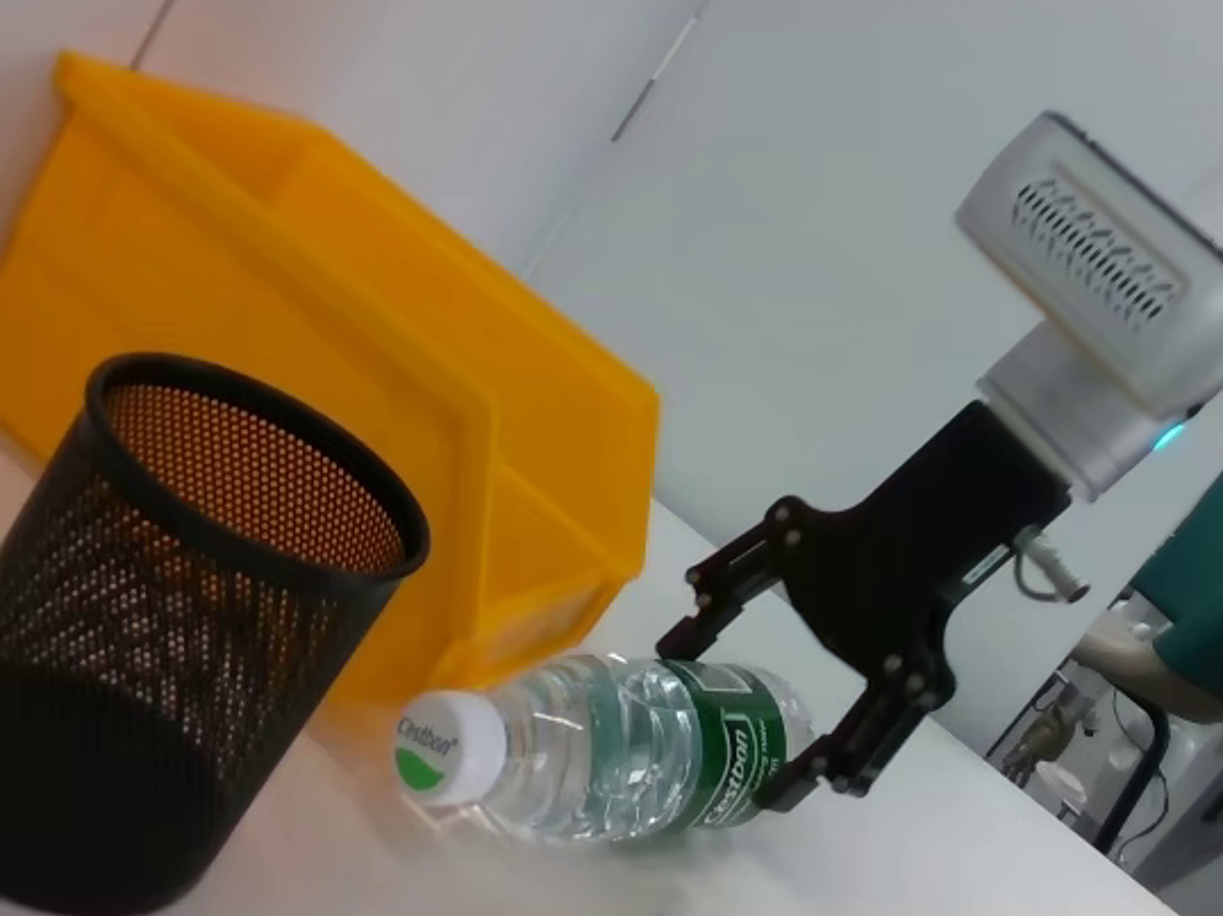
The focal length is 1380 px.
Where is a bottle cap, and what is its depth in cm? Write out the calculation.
Pixel: (451, 746)
Opposite edges: (394, 748), (505, 748)
Size in the image = 505 - 394 = 111 px
Physical size ≈ 3.1 cm
Distance from the camera = focal length * physical size / size in the image = 1380 * 3.1 / 111 = 38.5 cm
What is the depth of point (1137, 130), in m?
0.753
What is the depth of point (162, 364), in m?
0.323
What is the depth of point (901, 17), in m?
0.782
